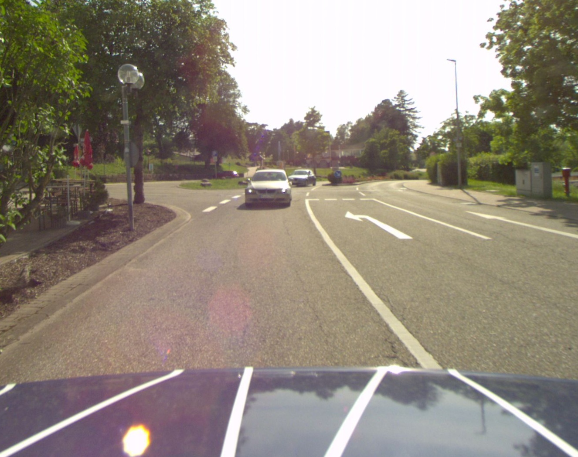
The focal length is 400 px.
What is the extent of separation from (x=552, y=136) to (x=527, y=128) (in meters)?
1.31

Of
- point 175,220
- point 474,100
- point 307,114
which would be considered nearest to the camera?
point 175,220

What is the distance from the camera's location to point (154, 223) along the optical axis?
1069 centimetres

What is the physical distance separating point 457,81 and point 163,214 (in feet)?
62.6

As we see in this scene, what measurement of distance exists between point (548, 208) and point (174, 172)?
44.8 meters

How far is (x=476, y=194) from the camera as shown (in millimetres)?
20341

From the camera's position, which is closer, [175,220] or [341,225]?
[341,225]

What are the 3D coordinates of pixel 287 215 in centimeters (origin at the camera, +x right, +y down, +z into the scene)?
(-16, -47, 1336)

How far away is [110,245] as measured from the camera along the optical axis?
7753 millimetres

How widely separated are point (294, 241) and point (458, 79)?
19.3m

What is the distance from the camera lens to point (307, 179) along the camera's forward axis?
32.6 metres

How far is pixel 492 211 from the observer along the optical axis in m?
14.1

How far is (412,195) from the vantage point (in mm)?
21656

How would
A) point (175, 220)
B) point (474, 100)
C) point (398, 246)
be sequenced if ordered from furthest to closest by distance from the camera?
1. point (474, 100)
2. point (175, 220)
3. point (398, 246)

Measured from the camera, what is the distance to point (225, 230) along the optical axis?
10.4m

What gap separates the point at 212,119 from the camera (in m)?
61.1

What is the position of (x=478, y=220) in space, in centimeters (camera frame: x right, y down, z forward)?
(524, -30, 1187)

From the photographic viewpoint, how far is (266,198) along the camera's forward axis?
15.7 meters

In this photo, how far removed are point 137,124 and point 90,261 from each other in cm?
802

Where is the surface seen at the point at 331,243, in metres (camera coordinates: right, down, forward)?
(0.84, 0.28, 8.65)

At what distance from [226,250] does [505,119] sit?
59.8ft

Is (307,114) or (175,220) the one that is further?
(307,114)

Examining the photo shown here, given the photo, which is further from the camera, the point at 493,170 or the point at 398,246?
the point at 493,170
